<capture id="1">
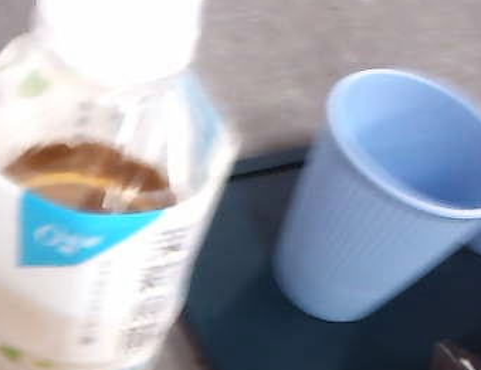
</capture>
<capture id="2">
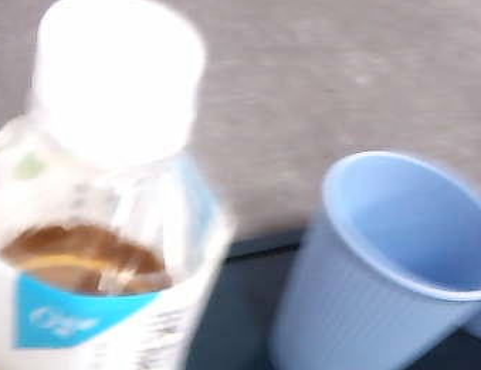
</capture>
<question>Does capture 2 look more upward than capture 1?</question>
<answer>yes</answer>
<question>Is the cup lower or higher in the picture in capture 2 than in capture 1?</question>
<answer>lower</answer>
